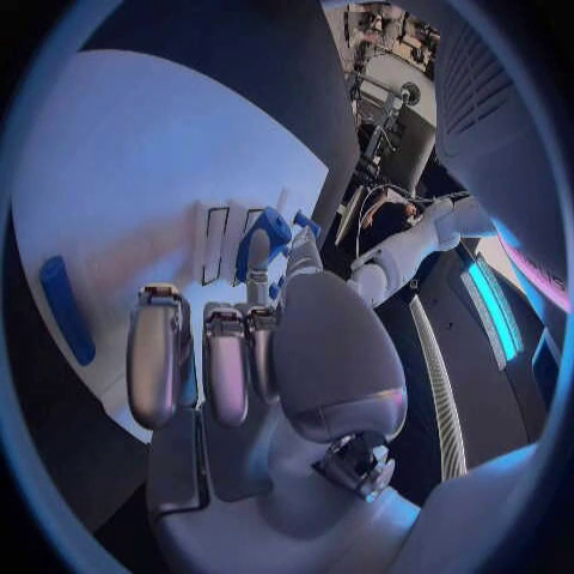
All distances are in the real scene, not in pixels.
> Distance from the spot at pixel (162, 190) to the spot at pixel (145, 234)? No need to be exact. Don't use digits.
two centimetres
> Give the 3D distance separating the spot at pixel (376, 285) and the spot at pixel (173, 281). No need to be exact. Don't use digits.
thirty-nine centimetres
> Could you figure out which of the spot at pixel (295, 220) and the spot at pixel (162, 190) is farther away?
the spot at pixel (295, 220)
